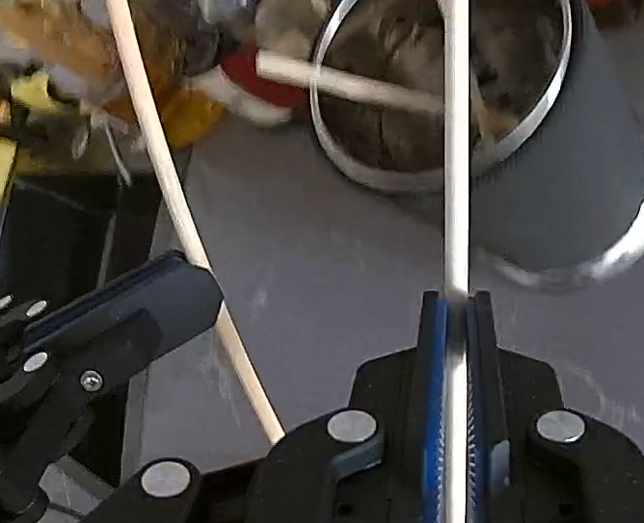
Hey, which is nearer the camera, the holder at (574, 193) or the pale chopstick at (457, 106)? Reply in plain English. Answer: Measured from the camera, the closer of the holder at (574, 193) and the pale chopstick at (457, 106) is the pale chopstick.
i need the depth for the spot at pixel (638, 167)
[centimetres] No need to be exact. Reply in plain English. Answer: The range from the camera to the spot at pixel (638, 167) is 25 centimetres.
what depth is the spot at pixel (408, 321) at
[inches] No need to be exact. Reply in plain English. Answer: The distance from the camera to the spot at pixel (408, 321) is 14 inches.
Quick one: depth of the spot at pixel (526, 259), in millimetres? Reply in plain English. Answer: In camera coordinates, the spot at pixel (526, 259) has a depth of 265 millimetres.
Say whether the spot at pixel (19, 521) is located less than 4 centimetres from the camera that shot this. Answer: no
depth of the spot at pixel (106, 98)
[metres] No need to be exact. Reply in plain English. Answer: The spot at pixel (106, 98) appears at a camera distance of 0.43 metres.
